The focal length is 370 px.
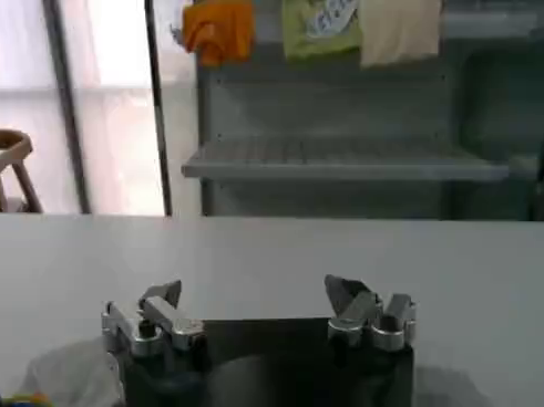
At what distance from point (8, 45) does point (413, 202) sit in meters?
1.90

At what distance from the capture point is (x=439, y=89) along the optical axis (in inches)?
51.99

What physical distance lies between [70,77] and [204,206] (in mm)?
883

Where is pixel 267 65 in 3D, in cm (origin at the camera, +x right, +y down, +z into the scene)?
(-1.8, -49.1, 131.8)

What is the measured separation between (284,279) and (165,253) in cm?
14.7

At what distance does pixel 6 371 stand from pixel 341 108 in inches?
50.46

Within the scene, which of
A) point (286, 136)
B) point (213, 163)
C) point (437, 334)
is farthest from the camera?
point (286, 136)

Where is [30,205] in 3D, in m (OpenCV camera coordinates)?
(-1.025, 0.006, 1.479)

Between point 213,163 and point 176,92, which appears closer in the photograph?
point 213,163

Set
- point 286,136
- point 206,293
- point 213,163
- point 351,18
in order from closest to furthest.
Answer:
point 206,293
point 351,18
point 213,163
point 286,136

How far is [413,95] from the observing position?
1332 mm

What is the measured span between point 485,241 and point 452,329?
7.84 inches

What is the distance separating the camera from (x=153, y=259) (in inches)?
16.28

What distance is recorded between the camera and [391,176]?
1.03m

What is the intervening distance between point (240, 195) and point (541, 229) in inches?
42.15

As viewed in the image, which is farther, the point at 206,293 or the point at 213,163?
the point at 213,163

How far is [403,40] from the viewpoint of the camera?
93.4 cm

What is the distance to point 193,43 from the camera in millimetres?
952

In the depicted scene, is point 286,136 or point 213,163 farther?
point 286,136

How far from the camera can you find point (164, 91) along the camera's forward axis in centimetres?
157.5

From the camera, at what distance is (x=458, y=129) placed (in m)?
1.34

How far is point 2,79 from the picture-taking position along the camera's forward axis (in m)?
1.66

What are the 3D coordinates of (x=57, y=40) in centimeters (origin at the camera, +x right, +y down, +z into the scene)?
(-94.9, -72.1, 155.5)
